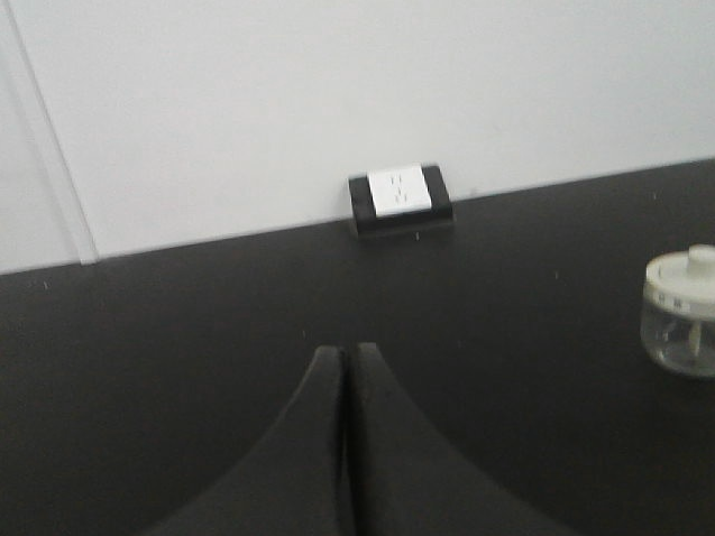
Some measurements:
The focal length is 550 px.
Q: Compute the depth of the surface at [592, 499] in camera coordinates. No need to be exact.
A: The surface at [592, 499] sits about 0.36 meters away.
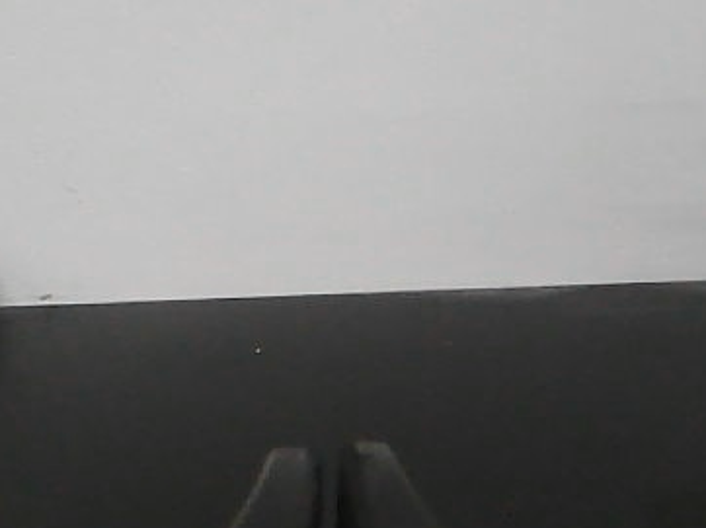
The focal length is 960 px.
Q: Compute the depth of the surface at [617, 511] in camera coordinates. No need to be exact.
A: The surface at [617, 511] sits about 0.55 meters away.
